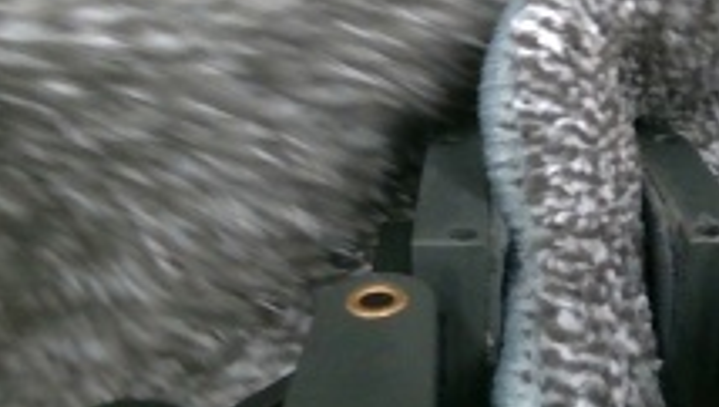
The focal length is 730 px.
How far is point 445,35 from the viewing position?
8.2cm

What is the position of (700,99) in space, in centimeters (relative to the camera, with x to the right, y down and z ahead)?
(4.2, -1.3, 8.3)

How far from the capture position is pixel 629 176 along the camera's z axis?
0.074 metres

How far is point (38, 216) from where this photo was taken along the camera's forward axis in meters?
0.094

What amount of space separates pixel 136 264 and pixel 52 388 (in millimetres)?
17

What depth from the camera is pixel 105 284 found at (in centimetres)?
9.3

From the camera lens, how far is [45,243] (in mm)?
94

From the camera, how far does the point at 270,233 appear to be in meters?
0.090

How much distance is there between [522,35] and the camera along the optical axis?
0.243 ft

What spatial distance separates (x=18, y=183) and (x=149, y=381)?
28mm

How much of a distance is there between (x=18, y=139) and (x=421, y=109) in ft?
0.150

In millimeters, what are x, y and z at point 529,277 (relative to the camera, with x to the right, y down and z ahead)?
(17, 7, 70)

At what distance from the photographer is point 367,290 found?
0.226 feet

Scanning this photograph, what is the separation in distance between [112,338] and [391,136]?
0.040 m

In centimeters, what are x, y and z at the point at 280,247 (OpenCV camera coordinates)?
(-0.9, 0.5, 9.1)

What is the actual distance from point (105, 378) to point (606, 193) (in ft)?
0.203

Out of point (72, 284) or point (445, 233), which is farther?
point (72, 284)

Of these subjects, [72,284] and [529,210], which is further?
[72,284]

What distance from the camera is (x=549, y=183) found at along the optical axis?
71 mm
